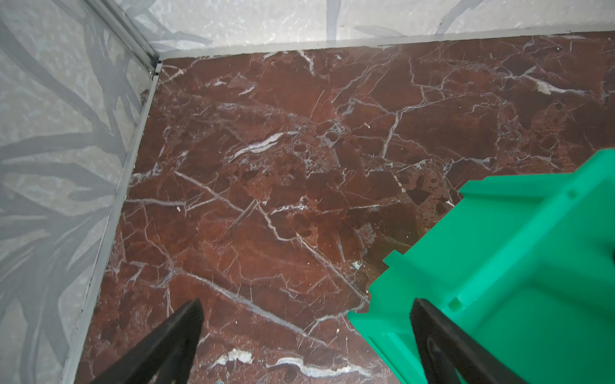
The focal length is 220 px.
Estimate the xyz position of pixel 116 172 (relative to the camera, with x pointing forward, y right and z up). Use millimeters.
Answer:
(417, -367, 33)

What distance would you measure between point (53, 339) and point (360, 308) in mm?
454

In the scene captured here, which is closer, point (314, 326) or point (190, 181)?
point (314, 326)

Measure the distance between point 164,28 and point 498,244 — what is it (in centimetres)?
58.6

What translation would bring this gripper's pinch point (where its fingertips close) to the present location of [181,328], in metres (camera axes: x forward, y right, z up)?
(-0.014, -0.046, 0.003)

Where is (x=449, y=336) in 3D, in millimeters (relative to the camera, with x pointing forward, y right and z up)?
(71, 47, -45)

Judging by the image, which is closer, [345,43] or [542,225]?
[542,225]

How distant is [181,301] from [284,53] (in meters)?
0.422

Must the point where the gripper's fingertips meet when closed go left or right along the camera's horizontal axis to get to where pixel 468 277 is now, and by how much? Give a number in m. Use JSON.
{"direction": "right", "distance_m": 0.090}

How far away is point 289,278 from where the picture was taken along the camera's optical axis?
29.4 cm

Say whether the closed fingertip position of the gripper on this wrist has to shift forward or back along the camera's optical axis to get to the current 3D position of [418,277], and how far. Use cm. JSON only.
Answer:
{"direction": "forward", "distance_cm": 5.4}

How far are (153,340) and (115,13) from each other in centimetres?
54.2

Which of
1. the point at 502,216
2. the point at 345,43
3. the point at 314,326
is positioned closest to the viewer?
the point at 502,216

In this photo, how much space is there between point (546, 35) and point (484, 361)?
550 mm

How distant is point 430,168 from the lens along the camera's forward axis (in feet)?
1.045

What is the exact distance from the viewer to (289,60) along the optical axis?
0.403 meters

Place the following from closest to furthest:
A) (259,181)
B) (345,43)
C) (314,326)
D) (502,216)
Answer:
(502,216), (314,326), (259,181), (345,43)

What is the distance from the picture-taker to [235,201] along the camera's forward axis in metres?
0.333

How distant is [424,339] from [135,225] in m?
0.402

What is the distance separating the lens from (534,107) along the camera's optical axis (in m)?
0.330

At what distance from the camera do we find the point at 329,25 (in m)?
0.406

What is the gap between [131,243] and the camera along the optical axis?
1.083 ft

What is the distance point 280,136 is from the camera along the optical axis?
35.8cm

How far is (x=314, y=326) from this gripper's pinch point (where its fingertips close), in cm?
21.2

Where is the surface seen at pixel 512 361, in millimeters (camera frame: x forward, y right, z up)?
(176, 168, -130)

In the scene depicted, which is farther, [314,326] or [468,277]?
[314,326]

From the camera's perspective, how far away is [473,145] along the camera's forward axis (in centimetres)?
32.2
